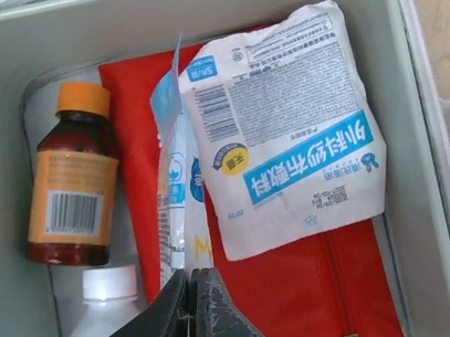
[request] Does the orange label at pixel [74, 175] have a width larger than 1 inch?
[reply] Yes.
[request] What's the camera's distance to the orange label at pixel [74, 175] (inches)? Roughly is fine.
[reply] 10 inches.
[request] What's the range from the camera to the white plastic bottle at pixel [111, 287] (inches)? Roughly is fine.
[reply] 10 inches.
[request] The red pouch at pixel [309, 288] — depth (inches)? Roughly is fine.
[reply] 10 inches.
